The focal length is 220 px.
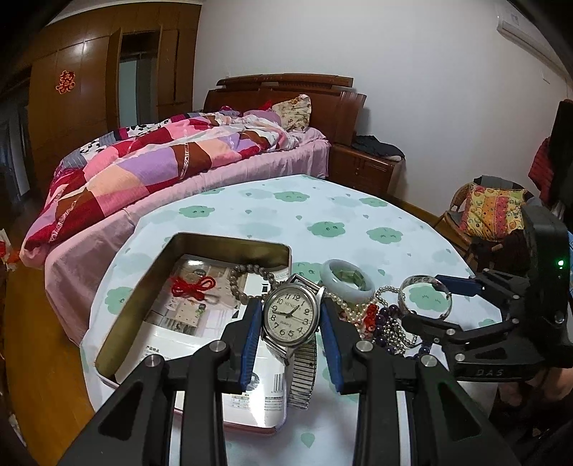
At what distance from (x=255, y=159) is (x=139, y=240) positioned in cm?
96.8

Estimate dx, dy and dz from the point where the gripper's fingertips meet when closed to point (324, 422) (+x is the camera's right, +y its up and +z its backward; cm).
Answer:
(3.0, -11.1, -0.8)

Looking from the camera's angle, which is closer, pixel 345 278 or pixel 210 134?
pixel 345 278

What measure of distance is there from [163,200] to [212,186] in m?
0.244

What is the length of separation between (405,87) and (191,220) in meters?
1.922

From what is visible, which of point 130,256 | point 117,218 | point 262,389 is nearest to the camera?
point 262,389

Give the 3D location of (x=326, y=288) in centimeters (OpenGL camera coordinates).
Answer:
(4.1, -4.5, -23.7)

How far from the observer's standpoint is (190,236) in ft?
0.844

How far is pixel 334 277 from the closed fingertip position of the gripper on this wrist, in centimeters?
11.6

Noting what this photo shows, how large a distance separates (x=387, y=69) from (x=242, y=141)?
1.400m

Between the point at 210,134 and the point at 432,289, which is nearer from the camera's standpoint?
the point at 432,289

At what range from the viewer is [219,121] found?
55.70 inches

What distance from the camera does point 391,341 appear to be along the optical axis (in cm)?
20.1

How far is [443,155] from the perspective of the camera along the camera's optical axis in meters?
1.371

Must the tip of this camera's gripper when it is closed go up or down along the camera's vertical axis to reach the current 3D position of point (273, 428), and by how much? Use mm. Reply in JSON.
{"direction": "down", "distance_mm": 77}

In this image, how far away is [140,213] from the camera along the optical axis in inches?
26.36

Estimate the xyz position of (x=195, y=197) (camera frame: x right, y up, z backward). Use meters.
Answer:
(-0.189, 0.101, -0.411)

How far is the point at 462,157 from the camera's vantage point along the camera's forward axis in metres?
1.271

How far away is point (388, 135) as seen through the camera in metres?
1.587

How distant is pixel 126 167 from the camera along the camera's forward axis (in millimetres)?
659

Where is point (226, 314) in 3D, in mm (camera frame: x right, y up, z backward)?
(-66, -71, -220)

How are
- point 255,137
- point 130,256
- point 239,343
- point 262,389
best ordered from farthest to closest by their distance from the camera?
1. point 255,137
2. point 130,256
3. point 262,389
4. point 239,343

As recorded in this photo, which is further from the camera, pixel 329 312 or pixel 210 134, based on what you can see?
pixel 210 134

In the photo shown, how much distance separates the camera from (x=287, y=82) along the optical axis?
171.0 cm

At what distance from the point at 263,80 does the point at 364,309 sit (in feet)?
8.029

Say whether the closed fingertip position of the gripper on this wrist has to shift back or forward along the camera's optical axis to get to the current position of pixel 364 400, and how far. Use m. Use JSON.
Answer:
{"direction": "back", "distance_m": 0.076}

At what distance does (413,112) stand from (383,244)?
171.8 cm
